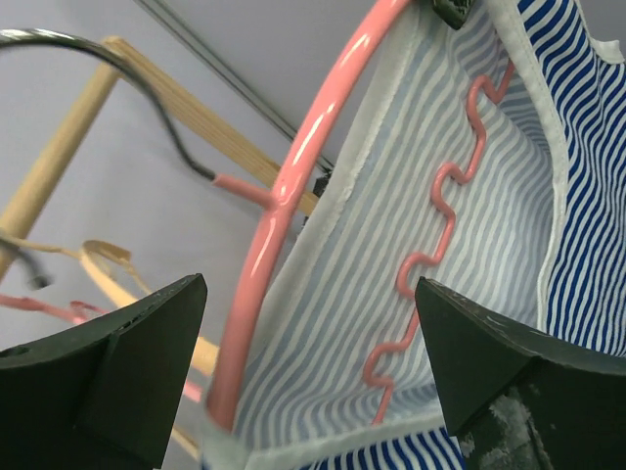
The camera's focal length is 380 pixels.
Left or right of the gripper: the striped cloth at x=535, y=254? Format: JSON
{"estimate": "right"}
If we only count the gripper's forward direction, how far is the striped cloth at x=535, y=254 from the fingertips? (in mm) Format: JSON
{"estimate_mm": 62}
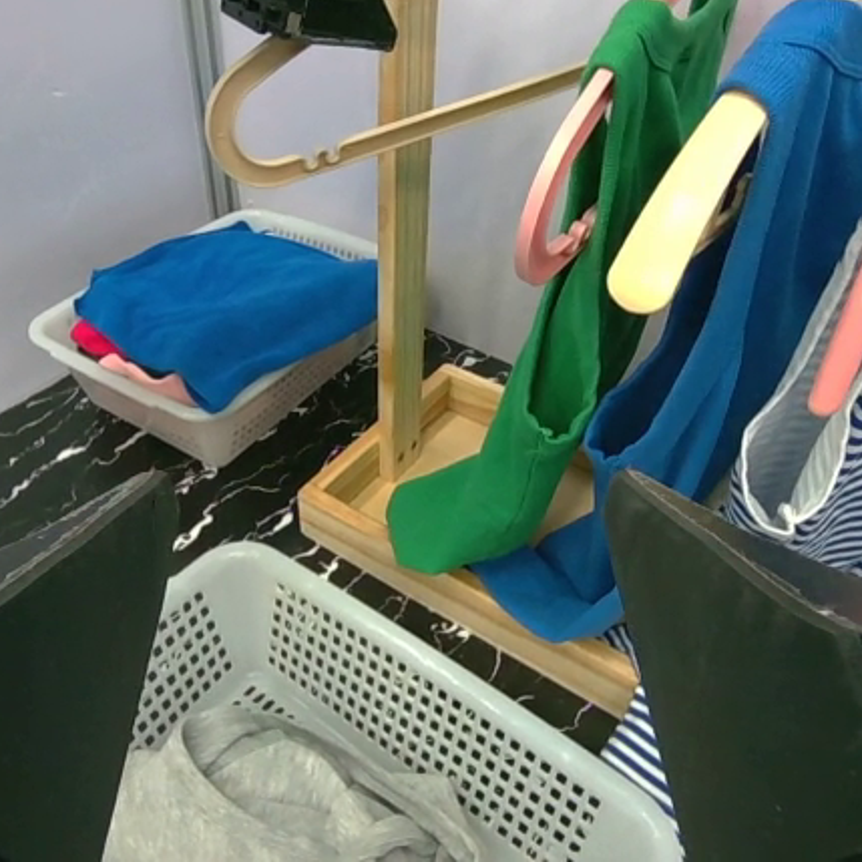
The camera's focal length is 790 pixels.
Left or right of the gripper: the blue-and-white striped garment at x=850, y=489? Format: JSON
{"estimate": "right"}
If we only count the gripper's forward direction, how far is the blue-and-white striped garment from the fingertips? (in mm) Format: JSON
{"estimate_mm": 110}
